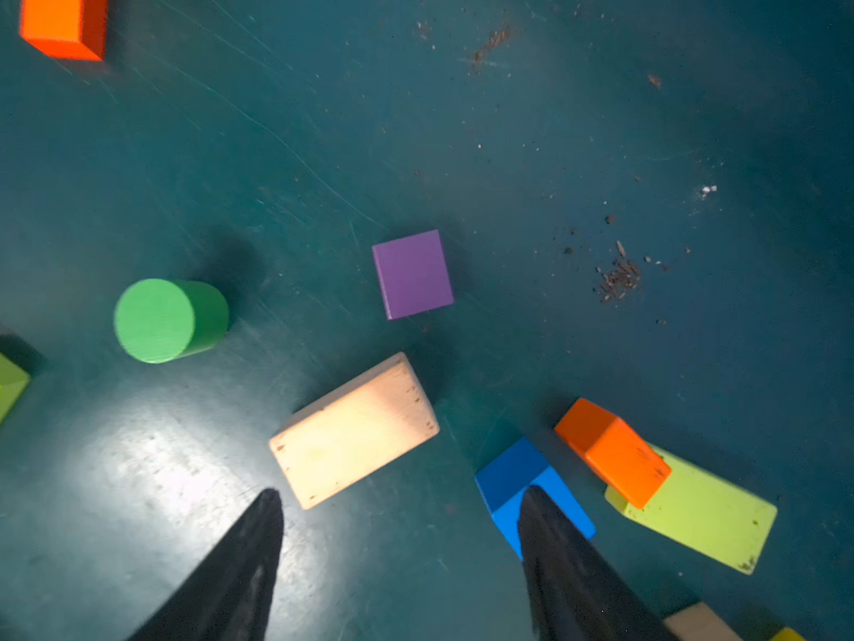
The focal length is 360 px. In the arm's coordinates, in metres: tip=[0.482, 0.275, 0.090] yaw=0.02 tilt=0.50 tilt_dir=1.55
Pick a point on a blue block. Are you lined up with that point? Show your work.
Blue block: at (514, 477)
Spot straight below the gripper: (390, 460)
Gap right in the picture: about 0.052 m
Gap up in the picture: about -0.011 m
Picture right, in the arm's axes = (cos(yaw), sin(yaw)) = (cos(0.02), sin(0.02)) = (1.000, 0.020)
Picture up, in the arm's axes = (-sin(yaw), cos(yaw)) = (-0.020, 1.000)
Move = gap right * picture right + gap up * picture up = 0.052 * (1.000, 0.020) + (-0.011) * (-0.020, 1.000) = (0.052, -0.010) m
New position = tip + move = (0.482, 0.275) + (0.052, -0.010) = (0.534, 0.265) m
Distance to move = sqrt(0.052^2 + (-0.010)^2) = 0.053 m
Lined up (within 0.02 m)? 0.053 >= 0.02, so no
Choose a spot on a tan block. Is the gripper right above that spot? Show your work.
Tan block: at (353, 428)
Spot straight below the gripper: (390, 460)
Gap right in the picture: about -0.014 m
Gap up in the picture: about 0.010 m
Picture right, in the arm's axes = (cos(yaw), sin(yaw)) = (cos(0.02), sin(0.02)) = (1.000, 0.020)
Picture up, in the arm's axes = (-sin(yaw), cos(yaw)) = (-0.020, 1.000)
Move = gap right * picture right + gap up * picture up = -0.014 * (1.000, 0.020) + 0.010 * (-0.020, 1.000) = (-0.014, 0.010) m
New position = tip + move = (0.482, 0.275) + (-0.014, 0.010) = (0.468, 0.285) m
Distance to move = sqrt((-0.014)^2 + 0.010^2) = 0.017 m
Lined up (within 0.02 m)? 0.017 < 0.02, so yes
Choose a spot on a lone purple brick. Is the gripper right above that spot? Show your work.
Lone purple brick: at (412, 274)
Spot straight below the gripper: (390, 460)
Gap right in the picture: about 0.009 m
Gap up in the picture: about 0.066 m
Picture right, in the arm's axes = (cos(yaw), sin(yaw)) = (cos(0.02), sin(0.02)) = (1.000, 0.020)
Picture up, in the arm's axes = (-sin(yaw), cos(yaw)) = (-0.020, 1.000)
Move = gap right * picture right + gap up * picture up = 0.009 * (1.000, 0.020) + 0.066 * (-0.020, 1.000) = (0.008, 0.066) m
New position = tip + move = (0.482, 0.275) + (0.008, 0.066) = (0.490, 0.341) m
Distance to move = sqrt(0.008^2 + 0.066^2) = 0.066 m
Lined up (within 0.02 m)? 0.066 >= 0.02, so no
